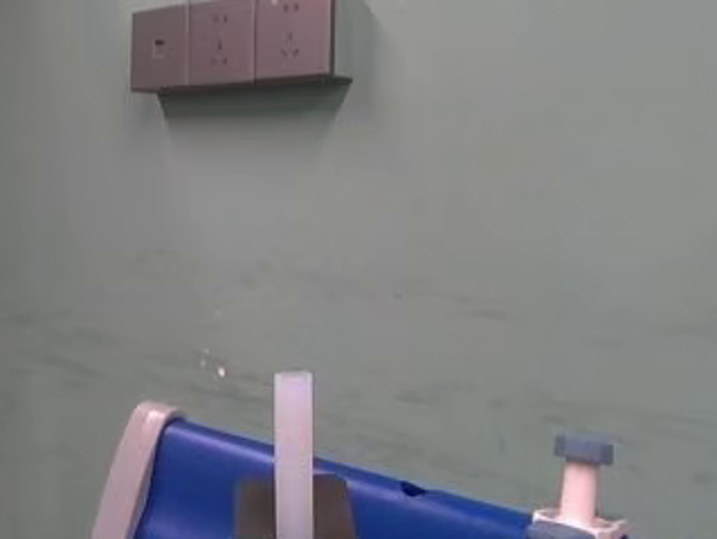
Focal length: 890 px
Of the two, the surface at 162,441 and the surface at 295,133, the one nearest the camera is the surface at 162,441.
The depth of the surface at 345,315 is 82.7 centimetres.
Along the optical axis, the surface at 122,90 is offset behind the surface at 466,126 by 22.6 centimetres.
The surface at 122,133 lies at roughly 98.1 centimetres from the camera.
